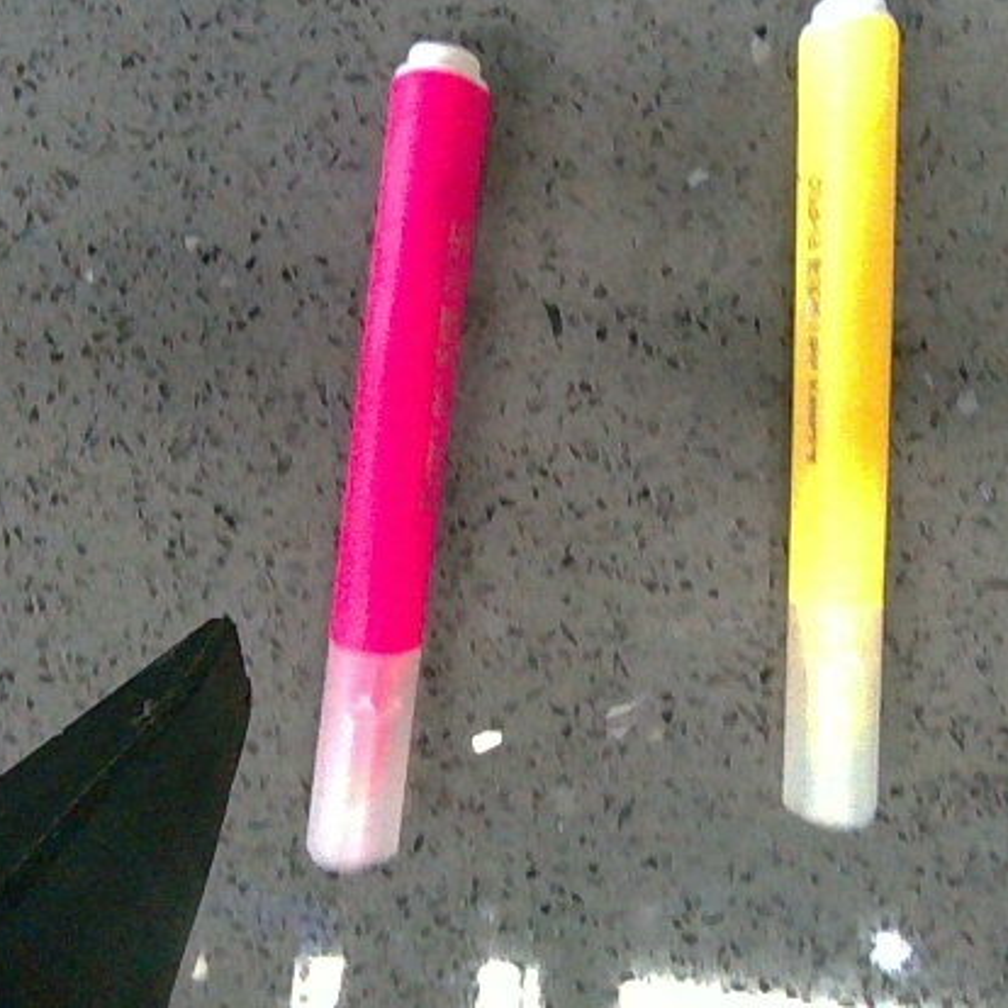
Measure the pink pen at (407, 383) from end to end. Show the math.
Real size ≈ 13.3 cm
Edges: (351, 870), (446, 45)
Size in pixels = √((446 − 351)² + (870 − 45)²) = 830 px
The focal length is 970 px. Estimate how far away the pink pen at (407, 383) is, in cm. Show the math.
Distance from the camera = focal length × real size ÷ size in pixels = 970 × 13.3 ÷ 830 = 15.5 cm
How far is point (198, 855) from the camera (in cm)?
9.0
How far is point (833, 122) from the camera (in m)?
0.148
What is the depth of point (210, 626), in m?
0.095
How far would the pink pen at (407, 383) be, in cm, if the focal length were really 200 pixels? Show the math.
Distance from the camera = focal length × real size ÷ size in pixels = 200 × 13.3 ÷ 830 = 3.2 cm
